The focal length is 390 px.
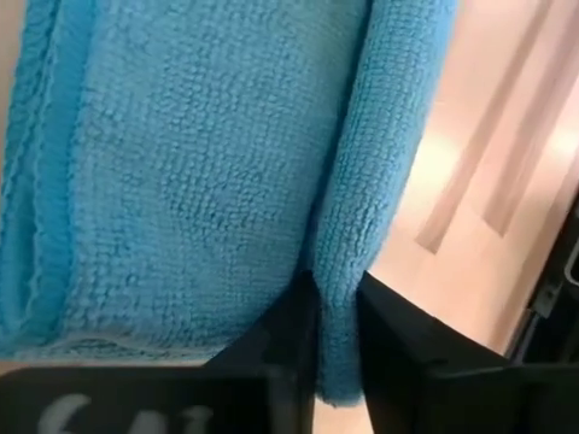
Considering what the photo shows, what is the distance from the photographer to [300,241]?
10.1cm

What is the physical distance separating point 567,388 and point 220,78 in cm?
7.6

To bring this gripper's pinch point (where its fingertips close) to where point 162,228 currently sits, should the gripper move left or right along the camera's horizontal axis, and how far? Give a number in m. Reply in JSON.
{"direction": "left", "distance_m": 0.038}

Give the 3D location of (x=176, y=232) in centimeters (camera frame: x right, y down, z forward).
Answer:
(-2.4, 0.3, 8.3)

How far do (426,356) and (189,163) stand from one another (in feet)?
0.190

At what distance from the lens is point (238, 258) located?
0.303ft

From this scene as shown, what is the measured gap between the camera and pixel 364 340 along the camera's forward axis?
8.7 cm

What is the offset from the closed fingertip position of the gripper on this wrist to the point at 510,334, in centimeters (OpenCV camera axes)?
(11.0, 4.4, 10.1)

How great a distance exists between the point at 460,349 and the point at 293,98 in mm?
63

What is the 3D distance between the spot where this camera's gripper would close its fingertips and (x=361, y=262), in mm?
21

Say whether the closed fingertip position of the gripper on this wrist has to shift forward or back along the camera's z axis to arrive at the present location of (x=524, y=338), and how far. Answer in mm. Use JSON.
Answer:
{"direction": "forward", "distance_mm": 111}

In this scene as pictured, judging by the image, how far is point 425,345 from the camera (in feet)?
0.209

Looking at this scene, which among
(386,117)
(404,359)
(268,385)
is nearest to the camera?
(268,385)

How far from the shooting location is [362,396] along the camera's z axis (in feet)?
0.313

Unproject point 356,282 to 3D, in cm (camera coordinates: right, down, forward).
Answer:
(1.6, 1.6, 9.3)

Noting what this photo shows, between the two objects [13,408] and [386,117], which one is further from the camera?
[386,117]

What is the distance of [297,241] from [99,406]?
0.068 m

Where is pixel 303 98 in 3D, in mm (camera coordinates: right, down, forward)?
(3, -28, 93)

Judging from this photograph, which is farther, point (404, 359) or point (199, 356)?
point (199, 356)

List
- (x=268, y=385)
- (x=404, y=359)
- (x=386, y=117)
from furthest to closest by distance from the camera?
(x=386, y=117) → (x=404, y=359) → (x=268, y=385)

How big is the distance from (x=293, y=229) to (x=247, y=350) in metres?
0.041

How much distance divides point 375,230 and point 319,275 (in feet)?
0.057

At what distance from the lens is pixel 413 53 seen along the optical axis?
8.8 cm

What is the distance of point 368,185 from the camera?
3.51 inches

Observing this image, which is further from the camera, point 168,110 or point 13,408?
point 168,110

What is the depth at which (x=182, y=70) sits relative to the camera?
0.258 feet

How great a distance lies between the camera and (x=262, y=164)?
90mm
